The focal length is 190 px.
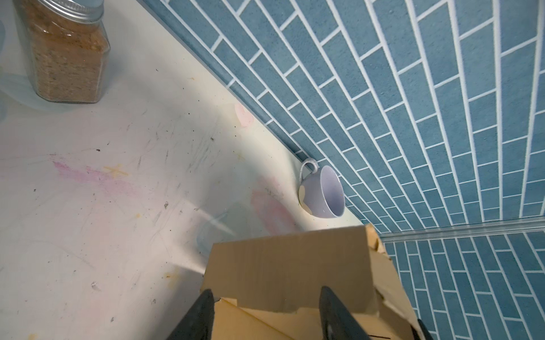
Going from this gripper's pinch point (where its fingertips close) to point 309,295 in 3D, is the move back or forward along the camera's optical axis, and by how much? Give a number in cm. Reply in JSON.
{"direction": "forward", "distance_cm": 3.3}

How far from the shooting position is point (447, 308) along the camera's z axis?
2.198ft

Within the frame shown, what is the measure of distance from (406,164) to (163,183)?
59.3 centimetres

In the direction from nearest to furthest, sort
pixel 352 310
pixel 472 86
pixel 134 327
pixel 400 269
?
1. pixel 352 310
2. pixel 134 327
3. pixel 472 86
4. pixel 400 269

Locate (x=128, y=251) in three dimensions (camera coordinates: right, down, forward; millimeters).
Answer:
(-153, 69, 214)

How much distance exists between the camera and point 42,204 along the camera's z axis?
17.8 centimetres

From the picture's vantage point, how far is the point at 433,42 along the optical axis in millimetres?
307

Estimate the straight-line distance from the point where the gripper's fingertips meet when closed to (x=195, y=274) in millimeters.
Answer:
198

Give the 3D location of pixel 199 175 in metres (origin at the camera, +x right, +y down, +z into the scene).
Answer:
(-0.103, -0.015, 0.302)

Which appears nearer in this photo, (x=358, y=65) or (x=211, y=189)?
(x=211, y=189)

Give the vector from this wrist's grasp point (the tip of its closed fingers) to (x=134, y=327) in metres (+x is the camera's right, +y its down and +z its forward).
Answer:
(-0.137, 0.089, 0.107)

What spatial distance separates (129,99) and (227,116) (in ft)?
0.535

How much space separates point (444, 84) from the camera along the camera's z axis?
352 mm

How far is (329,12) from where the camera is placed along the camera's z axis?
301mm

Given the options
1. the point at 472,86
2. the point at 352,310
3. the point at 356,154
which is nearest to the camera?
the point at 352,310

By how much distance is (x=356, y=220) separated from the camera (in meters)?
0.732

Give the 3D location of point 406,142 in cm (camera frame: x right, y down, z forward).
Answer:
(34.8, -9.9, 46.7)

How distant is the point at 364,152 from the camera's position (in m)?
0.516

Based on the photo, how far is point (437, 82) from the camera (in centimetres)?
35.0

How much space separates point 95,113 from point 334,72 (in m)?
0.386

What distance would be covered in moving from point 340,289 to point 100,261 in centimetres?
22.9

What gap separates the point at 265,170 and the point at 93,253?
0.984ft

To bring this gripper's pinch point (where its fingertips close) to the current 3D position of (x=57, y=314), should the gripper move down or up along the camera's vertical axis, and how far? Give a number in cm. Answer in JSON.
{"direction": "down", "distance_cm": 5.5}

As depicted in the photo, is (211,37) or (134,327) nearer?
(134,327)

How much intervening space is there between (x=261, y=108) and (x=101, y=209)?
368 mm

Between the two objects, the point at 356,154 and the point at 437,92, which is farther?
the point at 356,154

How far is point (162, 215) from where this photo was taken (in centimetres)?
24.8
